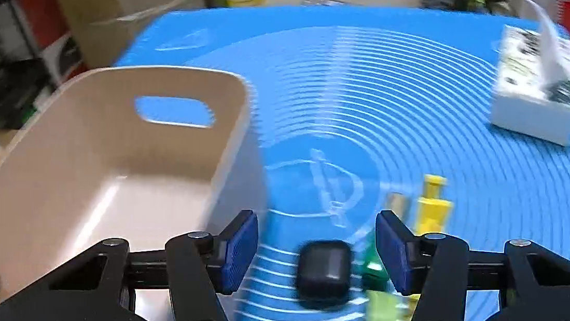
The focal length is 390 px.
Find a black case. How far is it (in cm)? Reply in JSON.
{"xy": [323, 273], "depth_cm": 25.9}
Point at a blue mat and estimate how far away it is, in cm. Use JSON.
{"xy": [429, 88], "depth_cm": 42.4}
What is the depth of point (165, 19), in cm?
61.7
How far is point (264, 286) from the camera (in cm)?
27.7
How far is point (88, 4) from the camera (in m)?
0.846
